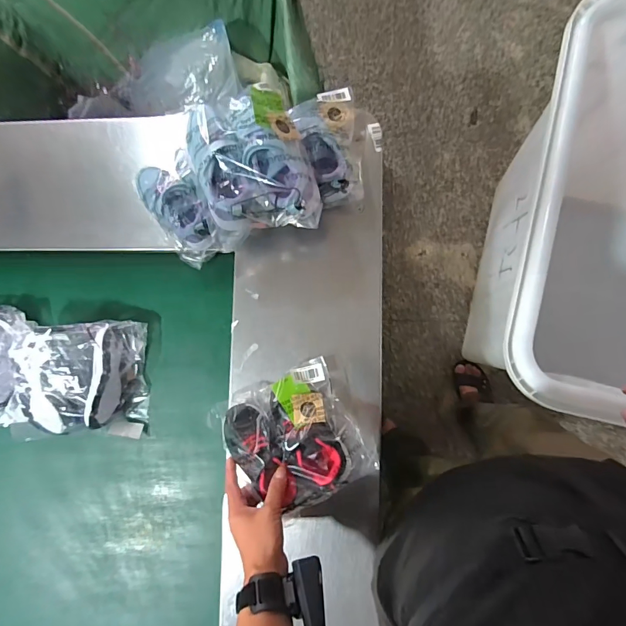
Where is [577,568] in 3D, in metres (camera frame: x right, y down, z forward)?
(0.197, 0.190, 0.306)

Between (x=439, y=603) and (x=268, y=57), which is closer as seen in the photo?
(x=439, y=603)

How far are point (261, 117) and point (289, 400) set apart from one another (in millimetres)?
394

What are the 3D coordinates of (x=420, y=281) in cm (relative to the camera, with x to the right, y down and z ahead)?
(35.1, -10.4, 134.1)

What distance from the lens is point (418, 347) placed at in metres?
1.334

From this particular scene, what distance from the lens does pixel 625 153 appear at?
1.080 meters

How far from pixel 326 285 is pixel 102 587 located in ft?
2.038

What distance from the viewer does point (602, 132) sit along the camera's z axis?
1.039 m

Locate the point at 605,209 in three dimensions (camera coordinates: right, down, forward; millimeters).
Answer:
(852, -301, 1194)

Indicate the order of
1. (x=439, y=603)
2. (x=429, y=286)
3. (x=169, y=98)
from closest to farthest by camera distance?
(x=439, y=603), (x=169, y=98), (x=429, y=286)

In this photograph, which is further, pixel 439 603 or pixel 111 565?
pixel 111 565

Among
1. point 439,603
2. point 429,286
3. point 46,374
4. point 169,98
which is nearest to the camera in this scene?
point 439,603

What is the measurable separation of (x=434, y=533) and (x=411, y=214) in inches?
43.15

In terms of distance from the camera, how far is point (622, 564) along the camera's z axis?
308 mm

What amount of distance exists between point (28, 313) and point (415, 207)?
44.07 inches

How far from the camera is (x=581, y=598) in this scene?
0.277 metres

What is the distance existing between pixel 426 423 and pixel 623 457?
62.1 centimetres

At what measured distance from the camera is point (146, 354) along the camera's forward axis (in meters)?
0.716

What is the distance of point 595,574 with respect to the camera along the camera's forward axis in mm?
298

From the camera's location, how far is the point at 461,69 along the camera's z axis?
1394mm

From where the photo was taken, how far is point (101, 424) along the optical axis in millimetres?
677

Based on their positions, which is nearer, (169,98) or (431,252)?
(169,98)

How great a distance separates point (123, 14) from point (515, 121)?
118.9 cm
